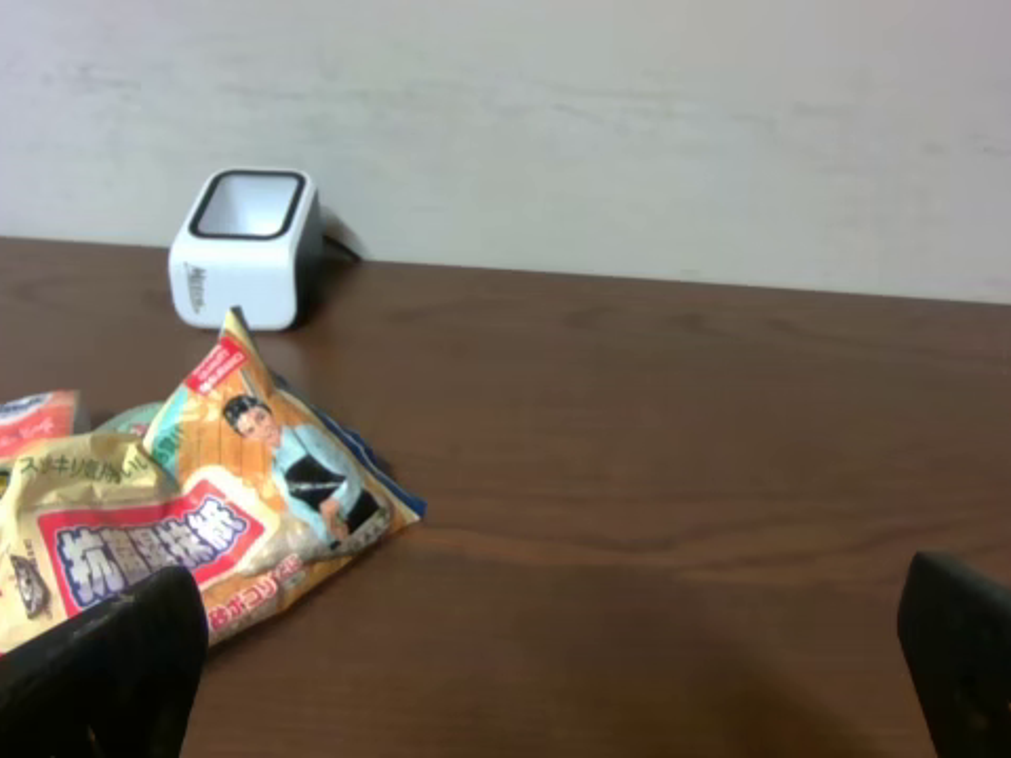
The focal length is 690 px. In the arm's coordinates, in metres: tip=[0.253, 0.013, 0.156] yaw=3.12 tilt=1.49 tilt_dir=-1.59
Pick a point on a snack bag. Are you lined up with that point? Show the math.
Snack bag: pixel (43, 417)
Going straight down, the gripper lands: below the image
Offset right in the image ~ -0.250 m
Offset up in the image ~ 0.221 m
Image right, in the arm's axes = (cos(yaw), sin(yaw)) = (cos(3.12), sin(3.12)) = (-1.000, 0.022)
Image up, in the arm's axes = (-sin(yaw), cos(yaw)) = (-0.022, -1.000)
Move = offset right * image right + offset up * image up = -0.250 * (-1.000, 0.022) + 0.221 * (-0.022, -1.000) = (0.245, -0.227) m
Target = tip + move = (0.253, 0.013) + (0.245, -0.227) = (0.498, -0.214) m
Length of the move = sqrt(0.245**2 + (-0.227)**2) = 0.334 m
Lined up (within 0.02 m)? 0.334 >= 0.02, so no
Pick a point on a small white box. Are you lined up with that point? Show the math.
Small white box: pixel (247, 238)
Going straight down, the gripper lands: below the image
Offset right in the image ~ -0.203 m
Offset up in the image ~ 0.390 m
Image right, in the arm's axes = (cos(yaw), sin(yaw)) = (cos(3.12), sin(3.12)) = (-1.000, 0.022)
Image up, in the arm's axes = (-sin(yaw), cos(yaw)) = (-0.022, -1.000)
Move = offset right * image right + offset up * image up = -0.203 * (-1.000, 0.022) + 0.390 * (-0.022, -1.000) = (0.194, -0.394) m
Target = tip + move = (0.253, 0.013) + (0.194, -0.394) = (0.447, -0.381) m
Length of the move = sqrt(0.194**2 + (-0.394)**2) = 0.439 m
Lined up (within 0.02 m)? 0.439 >= 0.02, so no
